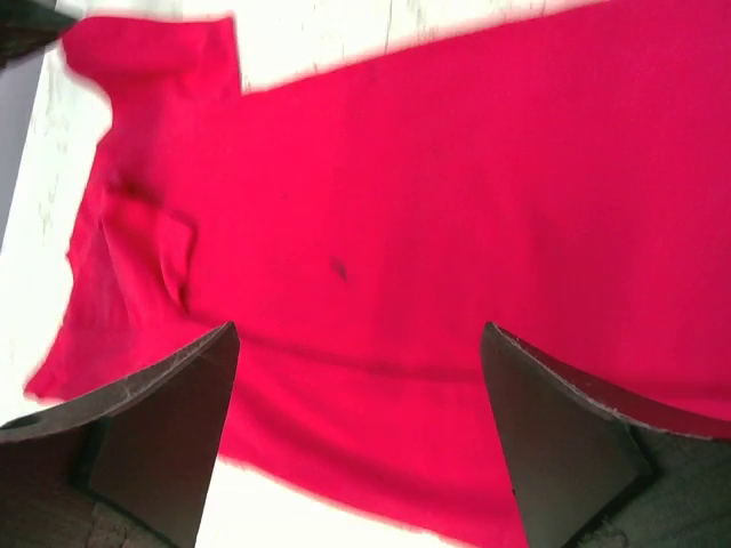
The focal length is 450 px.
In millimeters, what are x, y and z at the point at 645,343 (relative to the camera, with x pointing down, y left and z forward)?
(36, -150, 234)

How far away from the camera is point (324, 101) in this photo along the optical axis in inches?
14.64

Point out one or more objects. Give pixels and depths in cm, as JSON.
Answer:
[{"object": "red cloth", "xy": [377, 228], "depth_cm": 32.5}]

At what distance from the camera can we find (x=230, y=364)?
14.1 centimetres

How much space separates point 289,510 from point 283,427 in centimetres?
6.0

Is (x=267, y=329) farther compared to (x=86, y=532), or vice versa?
(x=267, y=329)

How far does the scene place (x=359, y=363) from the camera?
0.32 meters

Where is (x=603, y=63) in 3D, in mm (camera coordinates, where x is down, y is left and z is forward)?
(-129, -146, 268)

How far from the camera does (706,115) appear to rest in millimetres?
239

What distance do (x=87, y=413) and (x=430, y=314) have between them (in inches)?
9.25

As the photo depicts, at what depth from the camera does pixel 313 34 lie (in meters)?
0.39

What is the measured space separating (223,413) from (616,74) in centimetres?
28.3

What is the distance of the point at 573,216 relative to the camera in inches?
10.31

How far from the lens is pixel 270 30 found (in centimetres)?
42.0

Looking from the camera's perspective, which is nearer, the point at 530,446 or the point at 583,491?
the point at 583,491

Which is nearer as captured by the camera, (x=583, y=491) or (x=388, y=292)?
(x=583, y=491)

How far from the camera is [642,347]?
0.23 metres

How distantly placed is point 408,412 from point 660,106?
0.772 feet
